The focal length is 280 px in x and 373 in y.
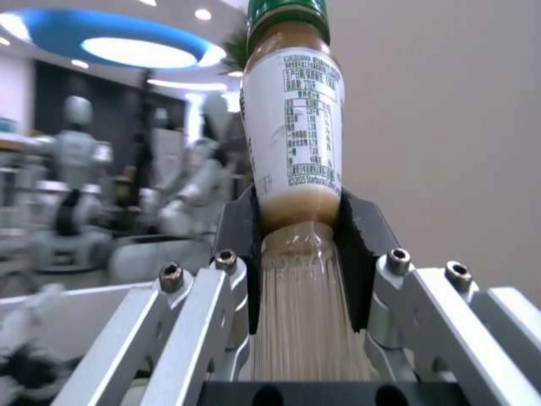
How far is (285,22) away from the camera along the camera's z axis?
0.13 metres

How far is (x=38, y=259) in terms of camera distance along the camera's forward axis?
1.83m

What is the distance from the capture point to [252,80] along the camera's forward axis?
4.51 inches

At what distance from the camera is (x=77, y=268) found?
189.5 cm

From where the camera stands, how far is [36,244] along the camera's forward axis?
183.7cm

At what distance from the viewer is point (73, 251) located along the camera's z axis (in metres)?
1.89

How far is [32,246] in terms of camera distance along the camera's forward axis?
1.85 metres
